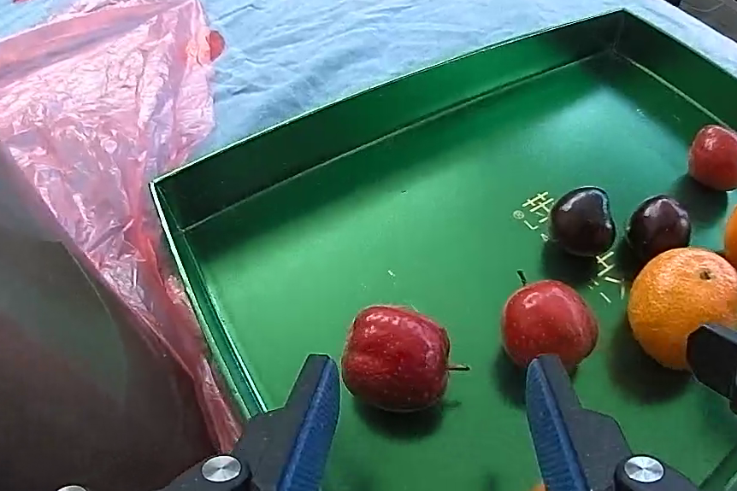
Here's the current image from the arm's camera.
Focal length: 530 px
Query: quick check: the red plastic bag seen at (84, 137) or the large orange seen at (686, 307) closer to cam?
Result: The large orange.
Query: Does the red apple seen at (396, 359) surpass 0.02m in width?
Result: Yes.
Query: Measure the red plastic bag seen at (84, 137) to the red apple seen at (396, 359), straight line.
Result: About 0.216m.
Query: Estimate how far from the lens the green tray seen at (392, 137) is.
Result: About 0.263m.
